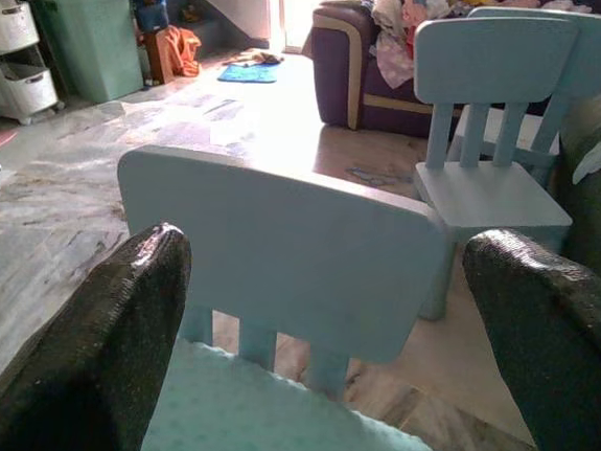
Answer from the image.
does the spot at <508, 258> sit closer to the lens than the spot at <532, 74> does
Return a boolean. true
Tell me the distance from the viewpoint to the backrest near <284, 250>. Roughly 18.0 in from the viewpoint.
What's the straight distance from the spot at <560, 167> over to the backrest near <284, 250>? It comes to 43.1 in.
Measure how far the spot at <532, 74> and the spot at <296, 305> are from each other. 36.7 in or so.
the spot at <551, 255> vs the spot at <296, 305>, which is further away The spot at <296, 305> is the farther one.
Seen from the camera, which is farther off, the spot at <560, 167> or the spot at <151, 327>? I'd go with the spot at <560, 167>.
